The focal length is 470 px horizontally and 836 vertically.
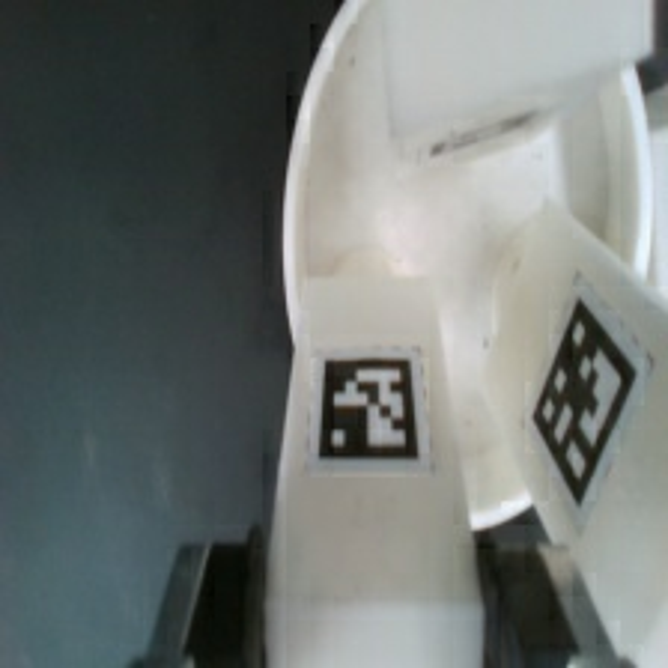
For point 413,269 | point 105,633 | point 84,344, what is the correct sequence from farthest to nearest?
point 105,633 → point 84,344 → point 413,269

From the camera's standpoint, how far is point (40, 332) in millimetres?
183

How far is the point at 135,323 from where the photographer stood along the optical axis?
17.9cm

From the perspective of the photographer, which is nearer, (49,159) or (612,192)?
(612,192)

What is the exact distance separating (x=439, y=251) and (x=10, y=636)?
0.21 m

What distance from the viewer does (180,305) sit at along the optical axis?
0.18 metres

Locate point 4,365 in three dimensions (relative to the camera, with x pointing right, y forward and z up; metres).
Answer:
(-0.133, 0.187, -0.008)

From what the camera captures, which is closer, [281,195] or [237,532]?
[281,195]

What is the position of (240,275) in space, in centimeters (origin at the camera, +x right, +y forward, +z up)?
(-3.6, 17.2, 1.1)

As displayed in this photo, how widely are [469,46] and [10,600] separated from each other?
0.24 metres

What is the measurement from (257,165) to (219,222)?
0.062 ft

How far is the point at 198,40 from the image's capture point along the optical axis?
0.515ft

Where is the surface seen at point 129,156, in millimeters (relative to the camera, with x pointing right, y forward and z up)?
(-74, 167, 34)

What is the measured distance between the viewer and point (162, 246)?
17.2 centimetres

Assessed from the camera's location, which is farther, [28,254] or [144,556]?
[144,556]

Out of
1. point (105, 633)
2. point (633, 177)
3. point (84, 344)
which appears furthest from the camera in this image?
point (105, 633)

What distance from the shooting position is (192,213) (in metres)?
0.17

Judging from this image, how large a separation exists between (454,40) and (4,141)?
0.17 m

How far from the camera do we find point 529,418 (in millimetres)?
125

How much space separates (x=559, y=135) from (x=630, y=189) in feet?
0.08

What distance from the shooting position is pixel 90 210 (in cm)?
17.2

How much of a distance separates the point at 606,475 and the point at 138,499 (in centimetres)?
16.9

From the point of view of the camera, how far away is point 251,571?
3.13 inches
